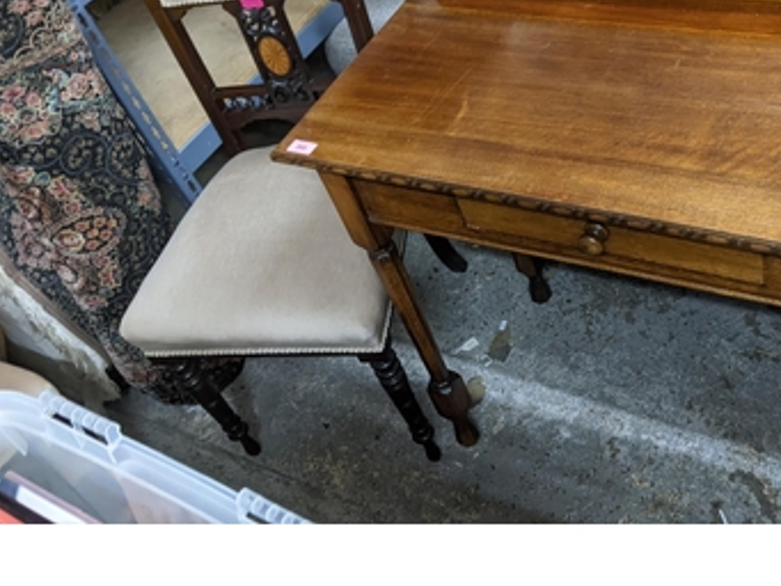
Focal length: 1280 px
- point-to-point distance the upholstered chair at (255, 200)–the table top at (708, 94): 99 cm.
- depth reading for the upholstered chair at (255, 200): 244 cm.
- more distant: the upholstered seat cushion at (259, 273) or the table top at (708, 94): The upholstered seat cushion.
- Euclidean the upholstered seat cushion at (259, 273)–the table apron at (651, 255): 81 cm.
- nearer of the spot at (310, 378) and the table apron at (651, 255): The table apron at (651, 255).
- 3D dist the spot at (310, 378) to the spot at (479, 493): 52 cm.
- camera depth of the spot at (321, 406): 278 cm.
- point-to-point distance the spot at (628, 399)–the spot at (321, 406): 68 cm.
